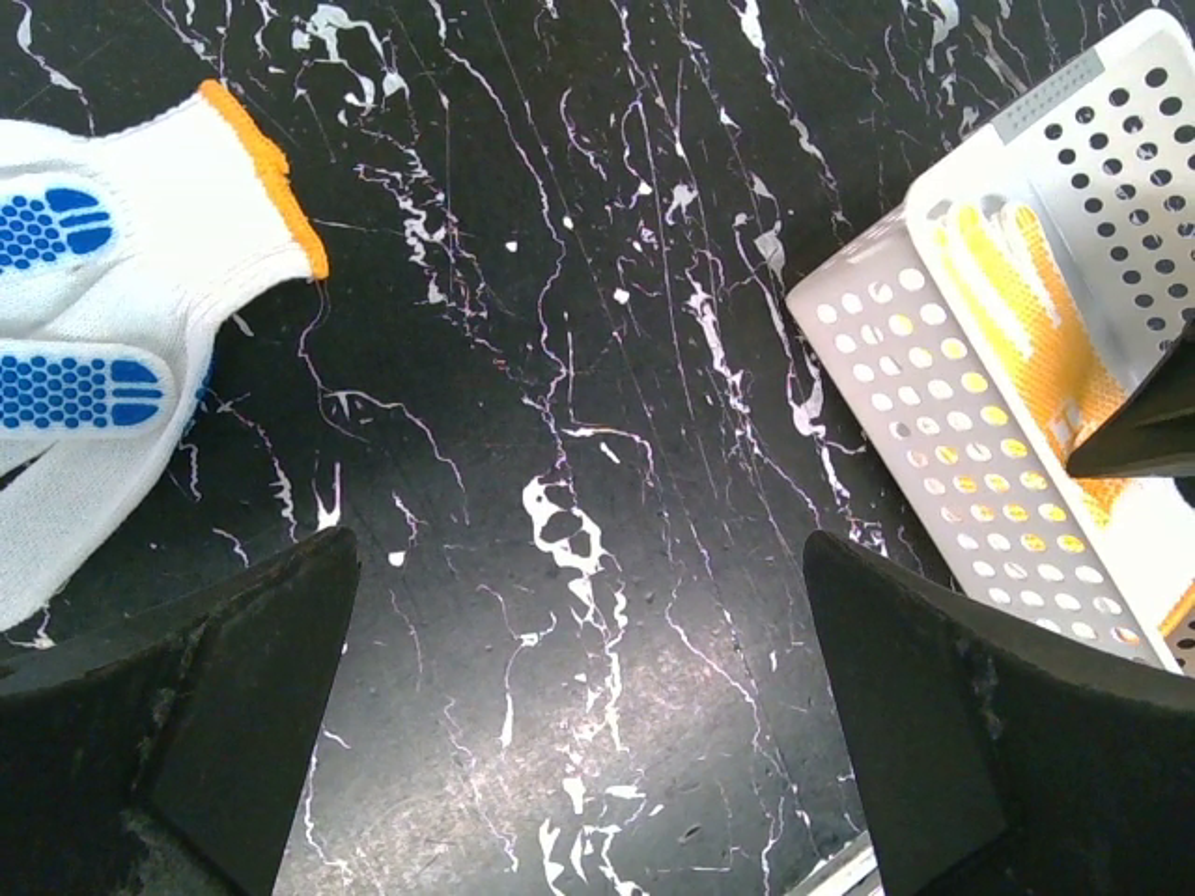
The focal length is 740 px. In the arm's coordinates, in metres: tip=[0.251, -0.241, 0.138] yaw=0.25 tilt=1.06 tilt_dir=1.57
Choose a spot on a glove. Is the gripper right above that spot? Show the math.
Glove: pixel (146, 232)
Where the gripper would land: (444, 549)
Gap right in the image ≈ -0.100 m
Gap up in the image ≈ 0.098 m
Image right, in the arm's axes = (cos(yaw), sin(yaw)) = (cos(0.25), sin(0.25)) = (0.969, 0.247)
Image up, in the arm's axes = (-sin(yaw), cos(yaw)) = (-0.247, 0.969)
Move = gap right × image right + gap up × image up = -0.100 × (0.969, 0.247) + 0.098 × (-0.247, 0.969) = (-0.121, 0.070) m
Goal = tip + move = (0.251, -0.241) + (-0.121, 0.070) = (0.130, -0.171) m
Distance to move = √((-0.121)² + 0.070²) = 0.140 m
Lined up (within 0.02 m)? 0.140 ≥ 0.02, so no
